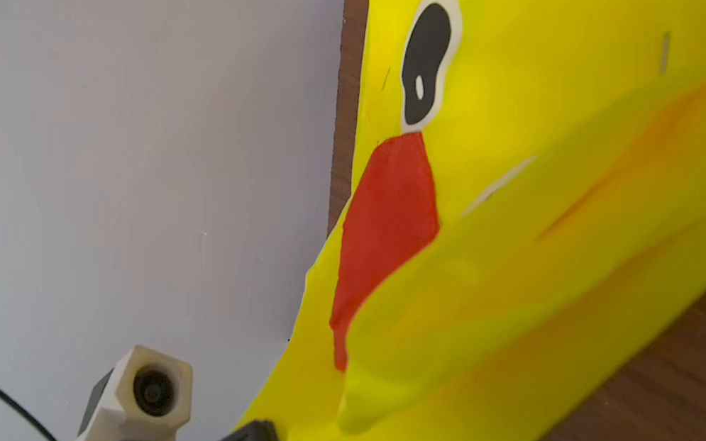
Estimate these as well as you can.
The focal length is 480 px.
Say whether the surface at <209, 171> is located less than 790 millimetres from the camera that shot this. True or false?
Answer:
True.
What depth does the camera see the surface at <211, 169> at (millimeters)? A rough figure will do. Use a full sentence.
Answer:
From the viewpoint of this photo, the surface at <211, 169> is 390 millimetres away.
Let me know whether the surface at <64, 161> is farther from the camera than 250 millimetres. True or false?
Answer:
True.
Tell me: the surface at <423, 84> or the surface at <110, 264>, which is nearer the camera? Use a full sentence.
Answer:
Comparing the surface at <423, 84> with the surface at <110, 264>, the nearer to the camera is the surface at <423, 84>.
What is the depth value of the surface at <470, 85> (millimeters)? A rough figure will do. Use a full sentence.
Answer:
Along the camera's viewing axis, the surface at <470, 85> is 197 millimetres out.
